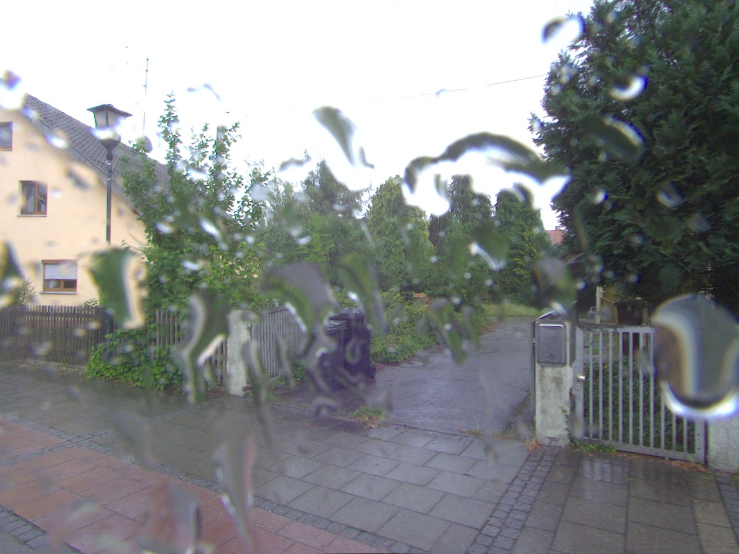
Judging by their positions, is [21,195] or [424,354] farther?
[21,195]

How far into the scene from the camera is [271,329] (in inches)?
253

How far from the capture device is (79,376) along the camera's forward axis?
728 centimetres

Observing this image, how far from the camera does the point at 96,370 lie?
23.6 feet

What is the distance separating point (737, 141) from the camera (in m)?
3.45

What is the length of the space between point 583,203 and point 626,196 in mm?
654

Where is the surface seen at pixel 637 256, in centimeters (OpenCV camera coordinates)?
(251, -18, 424)

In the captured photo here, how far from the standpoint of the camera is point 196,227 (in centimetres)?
722

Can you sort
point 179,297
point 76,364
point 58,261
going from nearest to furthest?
1. point 179,297
2. point 76,364
3. point 58,261

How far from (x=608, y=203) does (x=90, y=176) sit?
16674mm

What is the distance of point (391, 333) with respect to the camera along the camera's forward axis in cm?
985

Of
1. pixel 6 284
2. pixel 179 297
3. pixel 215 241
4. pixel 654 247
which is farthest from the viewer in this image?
pixel 6 284

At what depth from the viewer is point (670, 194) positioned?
379 cm

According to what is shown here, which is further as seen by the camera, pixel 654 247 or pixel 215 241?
pixel 215 241

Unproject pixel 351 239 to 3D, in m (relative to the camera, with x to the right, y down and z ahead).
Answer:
(-0.54, -1.10, 14.02)

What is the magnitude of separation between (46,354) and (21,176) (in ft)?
35.3

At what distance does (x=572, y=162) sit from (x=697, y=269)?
5.13 ft

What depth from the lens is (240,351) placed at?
5.98 meters

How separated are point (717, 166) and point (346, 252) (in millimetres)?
10650

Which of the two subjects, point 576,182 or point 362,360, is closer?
point 576,182

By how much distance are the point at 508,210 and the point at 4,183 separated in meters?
34.4

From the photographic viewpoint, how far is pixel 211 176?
23.2 ft

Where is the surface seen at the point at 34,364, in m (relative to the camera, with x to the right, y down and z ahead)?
(-6.14, 1.54, 8.28)
